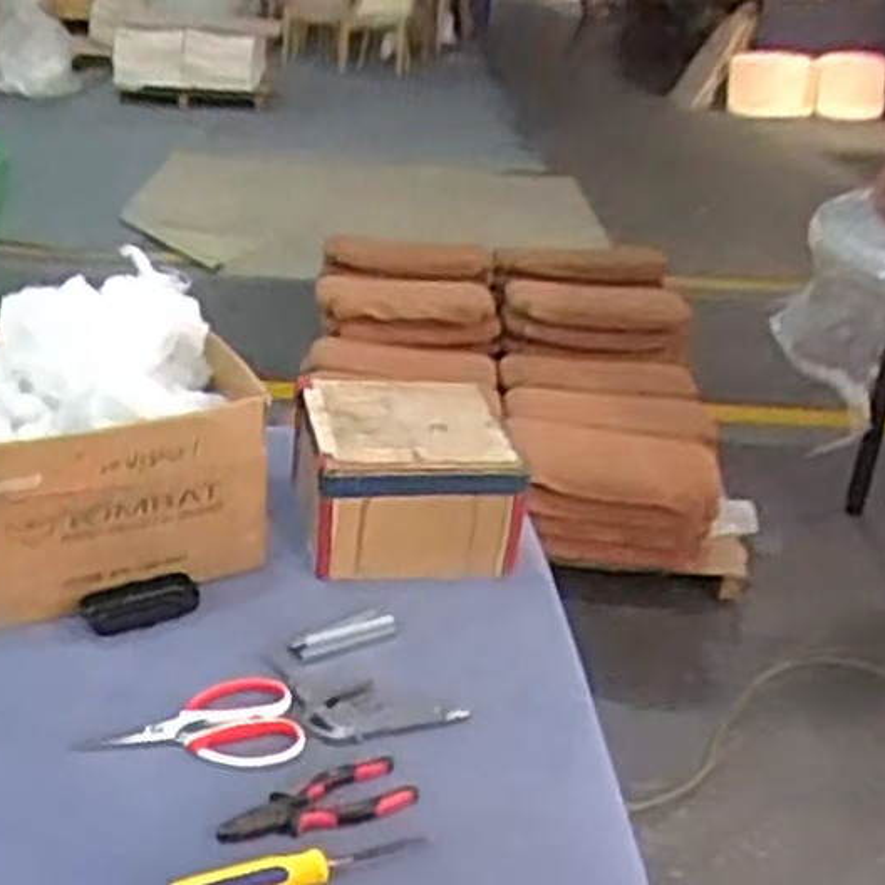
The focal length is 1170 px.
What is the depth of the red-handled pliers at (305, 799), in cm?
89.2
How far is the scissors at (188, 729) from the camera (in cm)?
97.1
